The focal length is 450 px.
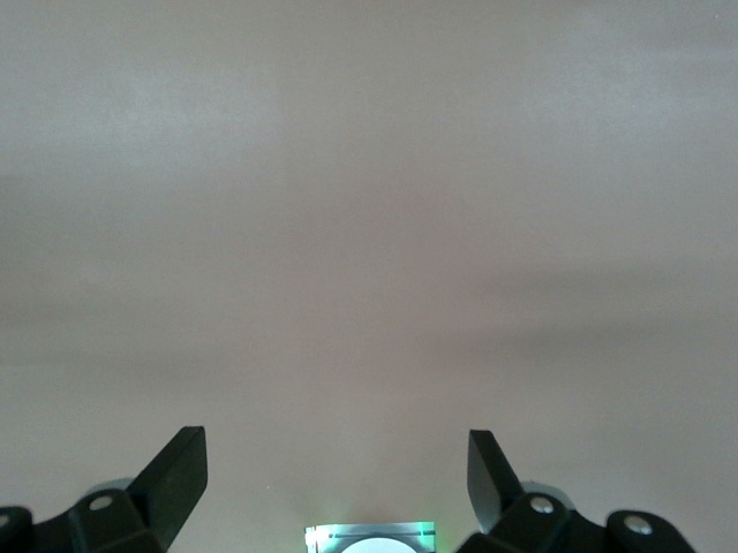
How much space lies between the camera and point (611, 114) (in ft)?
1.73

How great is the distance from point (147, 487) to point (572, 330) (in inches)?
22.59

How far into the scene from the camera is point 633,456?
63.0 cm

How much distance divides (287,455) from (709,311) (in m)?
0.60

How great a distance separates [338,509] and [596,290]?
18.64 inches

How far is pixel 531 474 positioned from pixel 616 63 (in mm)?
548

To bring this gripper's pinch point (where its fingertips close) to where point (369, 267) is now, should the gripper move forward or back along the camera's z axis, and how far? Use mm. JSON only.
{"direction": "forward", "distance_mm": 403}

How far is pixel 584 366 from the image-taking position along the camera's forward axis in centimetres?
59.9

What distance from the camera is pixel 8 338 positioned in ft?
1.92

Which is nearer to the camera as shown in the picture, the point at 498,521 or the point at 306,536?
the point at 498,521

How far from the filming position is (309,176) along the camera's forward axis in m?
0.54

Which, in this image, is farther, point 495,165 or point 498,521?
point 495,165

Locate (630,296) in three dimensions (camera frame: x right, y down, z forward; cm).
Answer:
(33.7, 2.4, 57.8)

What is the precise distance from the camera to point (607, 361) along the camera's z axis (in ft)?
1.96

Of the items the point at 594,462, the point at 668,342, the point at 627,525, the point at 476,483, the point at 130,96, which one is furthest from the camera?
the point at 594,462

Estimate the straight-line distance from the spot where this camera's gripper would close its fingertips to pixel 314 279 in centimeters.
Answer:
41.4

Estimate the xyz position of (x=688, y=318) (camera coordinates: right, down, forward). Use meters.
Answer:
(0.420, 0.053, 0.585)

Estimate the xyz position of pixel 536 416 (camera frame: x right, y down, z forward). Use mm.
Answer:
(228, 192, 615)

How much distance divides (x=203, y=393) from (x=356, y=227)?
1.010ft

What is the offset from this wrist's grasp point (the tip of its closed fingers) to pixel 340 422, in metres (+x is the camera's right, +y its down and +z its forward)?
(-0.032, 0.139, 0.451)

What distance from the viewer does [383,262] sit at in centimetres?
56.5

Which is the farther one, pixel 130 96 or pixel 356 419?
pixel 356 419

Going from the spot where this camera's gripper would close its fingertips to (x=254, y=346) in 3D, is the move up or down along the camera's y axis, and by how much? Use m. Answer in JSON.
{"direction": "down", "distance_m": 0.030}

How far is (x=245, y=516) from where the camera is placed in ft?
2.12

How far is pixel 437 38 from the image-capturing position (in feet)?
1.67

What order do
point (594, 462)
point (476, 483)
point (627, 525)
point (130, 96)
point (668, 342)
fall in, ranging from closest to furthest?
point (627, 525) → point (476, 483) → point (130, 96) → point (668, 342) → point (594, 462)

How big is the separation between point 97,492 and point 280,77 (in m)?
0.49
